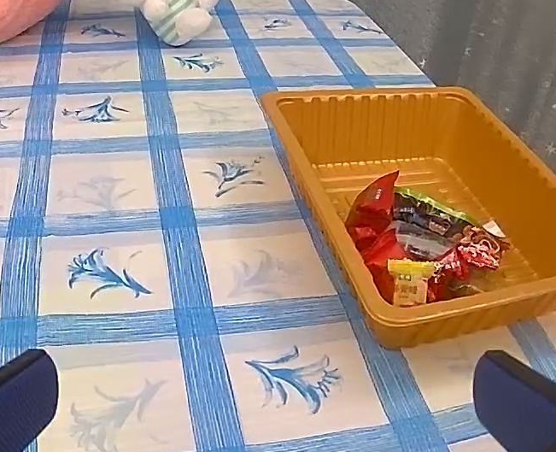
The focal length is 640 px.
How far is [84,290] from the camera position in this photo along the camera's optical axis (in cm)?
41.8

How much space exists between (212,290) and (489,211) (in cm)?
25.5

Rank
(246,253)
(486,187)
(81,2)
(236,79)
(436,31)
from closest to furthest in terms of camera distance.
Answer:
(246,253) < (486,187) < (236,79) < (81,2) < (436,31)

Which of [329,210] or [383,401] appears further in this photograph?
[329,210]

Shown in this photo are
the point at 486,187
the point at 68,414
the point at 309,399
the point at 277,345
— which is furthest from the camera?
the point at 486,187

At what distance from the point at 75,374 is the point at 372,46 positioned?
583 millimetres

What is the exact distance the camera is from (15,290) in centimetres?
40.9

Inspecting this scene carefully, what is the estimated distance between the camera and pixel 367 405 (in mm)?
372

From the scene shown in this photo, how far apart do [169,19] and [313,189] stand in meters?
0.361

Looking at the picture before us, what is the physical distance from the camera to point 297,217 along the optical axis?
50.6cm

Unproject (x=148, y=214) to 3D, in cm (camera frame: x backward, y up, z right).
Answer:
(-49.1, 0.9, -10.1)

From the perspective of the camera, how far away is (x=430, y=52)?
1.112 m

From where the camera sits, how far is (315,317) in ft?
1.393

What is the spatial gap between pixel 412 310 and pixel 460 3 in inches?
36.53

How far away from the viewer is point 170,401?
360 mm

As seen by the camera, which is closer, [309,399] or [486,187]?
[309,399]

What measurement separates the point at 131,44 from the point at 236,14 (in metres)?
0.174

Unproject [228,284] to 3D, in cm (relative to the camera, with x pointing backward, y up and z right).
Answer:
(-43.9, -4.1, -3.4)

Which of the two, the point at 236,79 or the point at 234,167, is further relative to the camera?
the point at 236,79

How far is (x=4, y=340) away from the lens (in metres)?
0.375

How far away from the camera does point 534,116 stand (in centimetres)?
127.9

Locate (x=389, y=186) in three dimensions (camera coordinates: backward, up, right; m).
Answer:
(-0.456, 0.028, 0.080)

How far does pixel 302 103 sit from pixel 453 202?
6.19 inches
